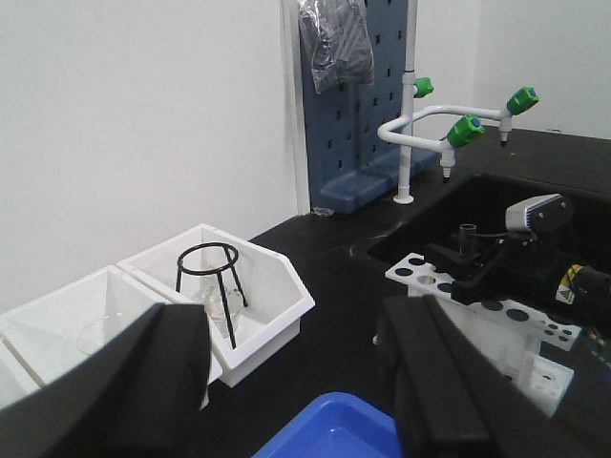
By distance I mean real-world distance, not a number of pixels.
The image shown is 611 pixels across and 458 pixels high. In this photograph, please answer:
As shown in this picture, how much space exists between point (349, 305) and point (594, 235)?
2.147 feet

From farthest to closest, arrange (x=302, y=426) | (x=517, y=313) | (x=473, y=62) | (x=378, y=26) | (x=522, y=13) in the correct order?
(x=473, y=62)
(x=522, y=13)
(x=378, y=26)
(x=517, y=313)
(x=302, y=426)

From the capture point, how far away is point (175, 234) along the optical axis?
0.81 m

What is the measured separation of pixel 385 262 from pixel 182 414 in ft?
2.78

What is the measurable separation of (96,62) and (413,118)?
621 millimetres

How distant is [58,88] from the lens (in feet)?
2.01

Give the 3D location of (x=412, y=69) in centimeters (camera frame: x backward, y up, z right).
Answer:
(-94.2, 27.9, 22.3)

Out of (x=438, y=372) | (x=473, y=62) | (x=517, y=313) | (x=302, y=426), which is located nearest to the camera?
(x=438, y=372)

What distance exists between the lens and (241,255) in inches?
27.76

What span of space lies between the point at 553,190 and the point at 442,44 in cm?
53.0

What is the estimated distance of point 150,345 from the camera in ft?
0.35

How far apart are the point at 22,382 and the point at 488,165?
1118mm

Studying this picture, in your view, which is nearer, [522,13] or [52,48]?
[52,48]

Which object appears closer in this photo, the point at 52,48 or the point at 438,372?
the point at 438,372

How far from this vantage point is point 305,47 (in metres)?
0.88

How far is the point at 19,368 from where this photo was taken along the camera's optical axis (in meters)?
0.48

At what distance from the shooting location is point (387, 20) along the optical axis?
1.07 metres

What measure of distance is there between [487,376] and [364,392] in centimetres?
51.8

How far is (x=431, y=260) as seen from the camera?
1.883ft

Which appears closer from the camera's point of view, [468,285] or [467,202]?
[468,285]

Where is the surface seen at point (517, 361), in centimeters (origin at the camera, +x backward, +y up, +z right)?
(-54.4, -17.3, 24.7)

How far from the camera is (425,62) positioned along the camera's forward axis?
1310 mm

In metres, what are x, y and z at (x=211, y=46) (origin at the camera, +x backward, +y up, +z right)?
(-0.773, 0.267, -0.146)
